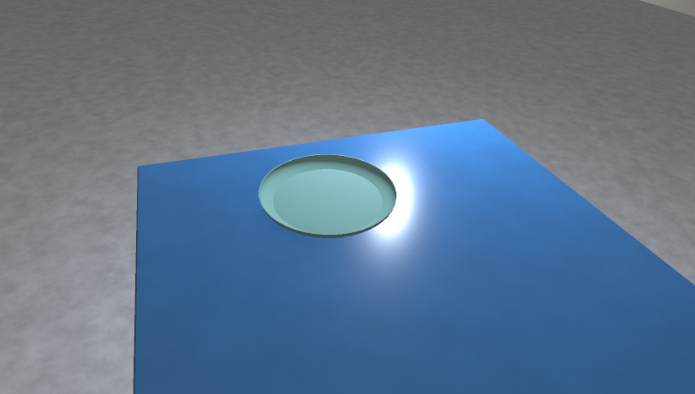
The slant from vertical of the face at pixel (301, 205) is 90 degrees.
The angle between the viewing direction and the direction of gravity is 54 degrees.
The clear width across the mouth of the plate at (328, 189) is 17 cm.
